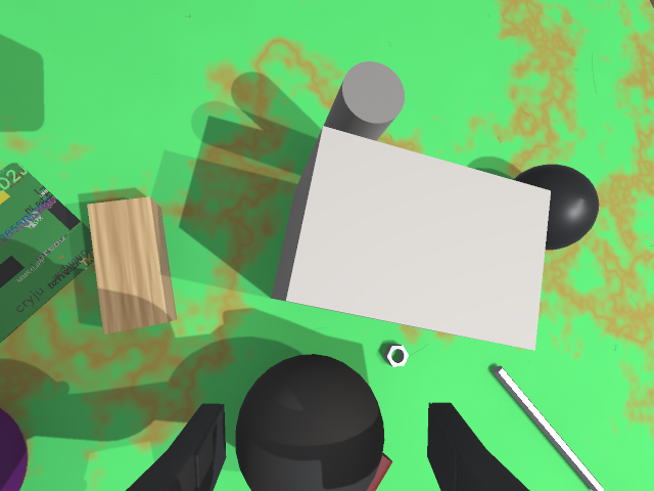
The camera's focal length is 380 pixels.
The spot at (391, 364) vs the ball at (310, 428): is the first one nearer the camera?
no
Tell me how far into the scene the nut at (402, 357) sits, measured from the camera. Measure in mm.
184 mm
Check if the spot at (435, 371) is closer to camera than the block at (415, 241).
no
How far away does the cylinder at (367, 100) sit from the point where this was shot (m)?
0.123 m
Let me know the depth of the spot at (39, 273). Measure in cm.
15.9 cm
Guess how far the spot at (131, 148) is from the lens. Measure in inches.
6.8 in
